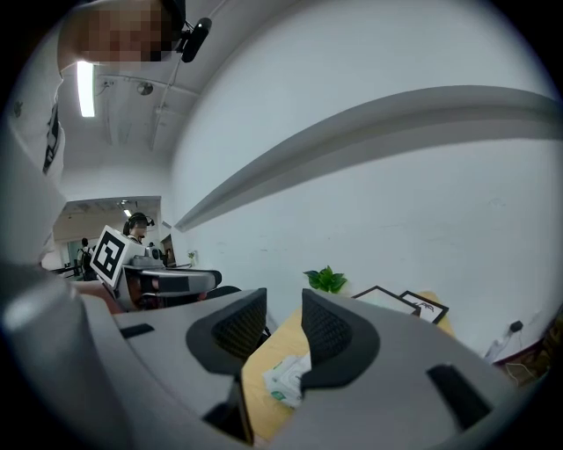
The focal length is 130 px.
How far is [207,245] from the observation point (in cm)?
154.1

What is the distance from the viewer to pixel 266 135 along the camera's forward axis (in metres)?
0.587

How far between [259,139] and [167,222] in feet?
9.587

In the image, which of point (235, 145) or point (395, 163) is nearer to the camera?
point (395, 163)

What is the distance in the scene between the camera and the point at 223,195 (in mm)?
1146

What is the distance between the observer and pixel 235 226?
109.1 cm

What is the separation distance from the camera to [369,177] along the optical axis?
1.587 ft

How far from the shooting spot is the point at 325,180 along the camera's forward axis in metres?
0.601

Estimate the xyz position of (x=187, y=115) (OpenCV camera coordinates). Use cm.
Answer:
(-165.8, -189.5, 161.6)

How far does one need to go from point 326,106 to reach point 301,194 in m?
0.420

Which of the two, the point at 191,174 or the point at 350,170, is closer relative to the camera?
the point at 350,170

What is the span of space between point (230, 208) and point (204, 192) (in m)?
0.289

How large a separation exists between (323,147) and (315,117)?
17.7 cm

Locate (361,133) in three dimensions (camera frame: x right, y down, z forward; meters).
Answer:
(0.344, -0.406, 0.472)

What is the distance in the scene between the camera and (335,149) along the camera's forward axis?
1.815 feet

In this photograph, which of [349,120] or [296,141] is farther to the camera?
[296,141]

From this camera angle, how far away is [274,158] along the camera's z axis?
672 millimetres

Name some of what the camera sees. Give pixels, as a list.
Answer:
- pack (290, 381)
